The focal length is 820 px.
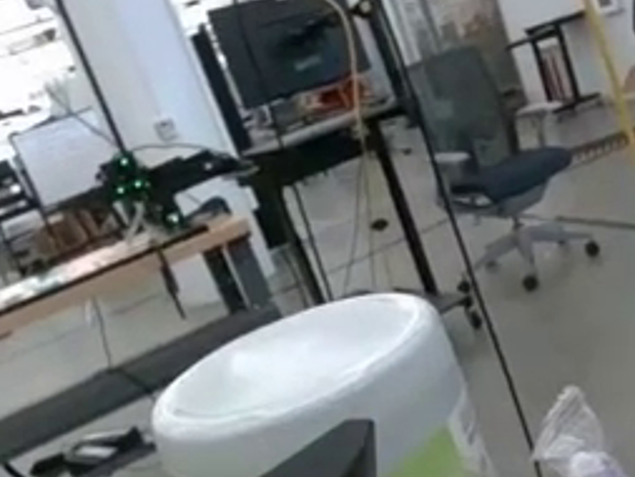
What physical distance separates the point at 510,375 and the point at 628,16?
3.786 meters

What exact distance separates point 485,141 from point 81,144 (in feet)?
6.288

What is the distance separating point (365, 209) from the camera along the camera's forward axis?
3.419 meters

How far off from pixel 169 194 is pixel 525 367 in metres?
1.364

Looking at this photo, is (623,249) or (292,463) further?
(623,249)

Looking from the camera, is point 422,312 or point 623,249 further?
point 623,249

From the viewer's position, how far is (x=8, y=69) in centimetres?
430.1

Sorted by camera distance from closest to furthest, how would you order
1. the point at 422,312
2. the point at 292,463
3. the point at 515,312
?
1. the point at 292,463
2. the point at 422,312
3. the point at 515,312

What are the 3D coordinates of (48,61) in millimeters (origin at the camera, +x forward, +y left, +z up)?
(4322, 1286, 856)

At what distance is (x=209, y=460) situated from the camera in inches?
9.84

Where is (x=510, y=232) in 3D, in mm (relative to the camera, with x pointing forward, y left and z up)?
(3909, -949, 32)

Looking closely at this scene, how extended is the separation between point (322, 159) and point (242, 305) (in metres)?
0.647

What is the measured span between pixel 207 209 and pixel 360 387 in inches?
105.31

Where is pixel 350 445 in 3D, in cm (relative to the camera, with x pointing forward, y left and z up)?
(9.5, -0.4, -2.4)

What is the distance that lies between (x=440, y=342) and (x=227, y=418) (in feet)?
0.246

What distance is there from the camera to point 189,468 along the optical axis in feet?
0.840

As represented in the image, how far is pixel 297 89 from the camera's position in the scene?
307.0cm

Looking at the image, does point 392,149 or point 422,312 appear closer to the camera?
point 422,312

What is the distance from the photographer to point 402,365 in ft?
0.829

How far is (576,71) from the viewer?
5.728m

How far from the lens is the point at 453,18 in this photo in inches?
218.48

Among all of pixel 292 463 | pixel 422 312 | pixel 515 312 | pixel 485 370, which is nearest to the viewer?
pixel 292 463

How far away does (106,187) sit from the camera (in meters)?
3.003
